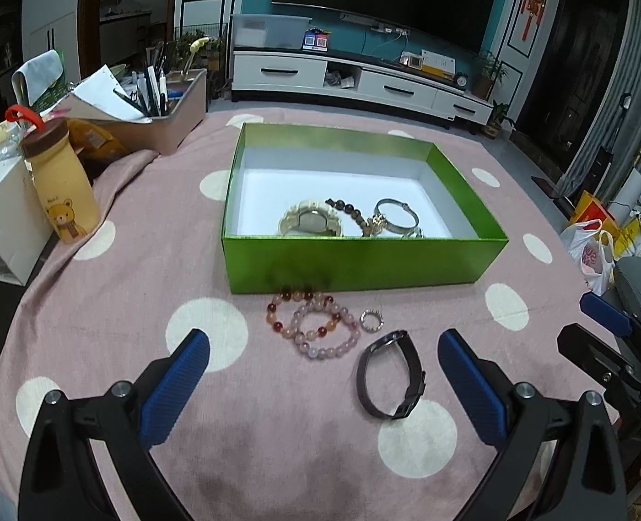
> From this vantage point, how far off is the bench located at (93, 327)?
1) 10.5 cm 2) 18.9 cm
2) 18.9 cm
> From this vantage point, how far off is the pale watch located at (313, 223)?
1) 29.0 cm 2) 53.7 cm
1) 29.0 cm
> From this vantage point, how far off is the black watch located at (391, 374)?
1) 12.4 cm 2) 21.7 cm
2) 21.7 cm
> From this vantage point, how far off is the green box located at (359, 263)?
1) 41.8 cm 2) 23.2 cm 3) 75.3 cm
2) 23.2 cm
